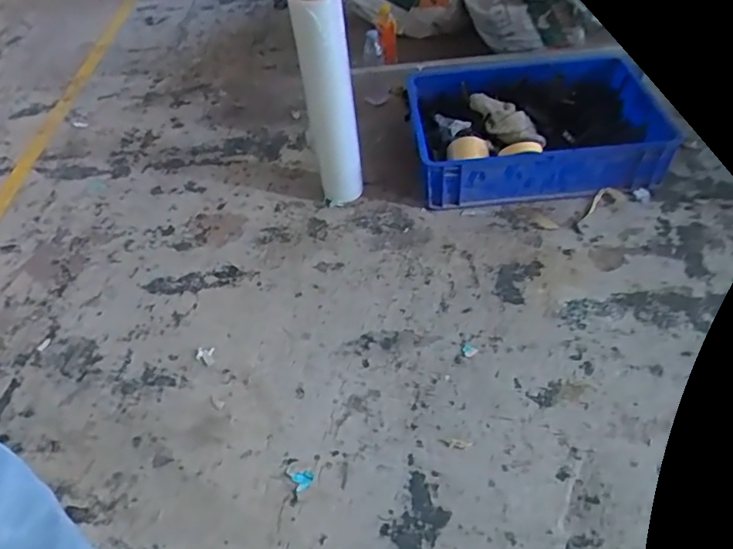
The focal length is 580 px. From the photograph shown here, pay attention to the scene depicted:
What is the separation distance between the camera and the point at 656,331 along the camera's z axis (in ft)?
3.719

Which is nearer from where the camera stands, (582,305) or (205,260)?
(582,305)

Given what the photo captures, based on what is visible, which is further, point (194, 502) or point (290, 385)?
point (290, 385)

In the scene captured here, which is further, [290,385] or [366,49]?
[366,49]

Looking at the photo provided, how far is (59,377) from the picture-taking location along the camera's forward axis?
3.799 feet

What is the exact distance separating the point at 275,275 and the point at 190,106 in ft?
2.697

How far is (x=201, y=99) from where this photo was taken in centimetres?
184.3

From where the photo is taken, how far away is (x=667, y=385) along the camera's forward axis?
1.054m

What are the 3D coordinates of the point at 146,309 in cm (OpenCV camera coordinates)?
(-48.1, 7.7, 126.8)

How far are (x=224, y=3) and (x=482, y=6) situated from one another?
115.1cm

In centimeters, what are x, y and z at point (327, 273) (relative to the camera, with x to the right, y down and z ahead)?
(-8.8, -0.3, 130.9)

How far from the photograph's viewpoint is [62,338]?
1236mm

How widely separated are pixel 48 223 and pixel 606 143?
1.379 metres

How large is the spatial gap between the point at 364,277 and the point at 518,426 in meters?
0.461

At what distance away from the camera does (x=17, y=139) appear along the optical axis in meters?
1.756

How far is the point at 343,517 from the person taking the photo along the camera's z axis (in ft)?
3.098

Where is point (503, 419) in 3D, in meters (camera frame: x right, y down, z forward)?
(0.245, 0.260, 1.038)

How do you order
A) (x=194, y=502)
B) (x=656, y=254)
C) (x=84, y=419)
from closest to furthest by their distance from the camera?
(x=194, y=502) → (x=84, y=419) → (x=656, y=254)

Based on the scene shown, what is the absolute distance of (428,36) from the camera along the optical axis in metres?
1.965

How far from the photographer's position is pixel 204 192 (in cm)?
150.5

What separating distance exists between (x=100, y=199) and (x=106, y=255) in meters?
0.226

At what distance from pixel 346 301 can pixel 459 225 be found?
344 mm

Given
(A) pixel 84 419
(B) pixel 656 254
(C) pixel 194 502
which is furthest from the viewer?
(B) pixel 656 254
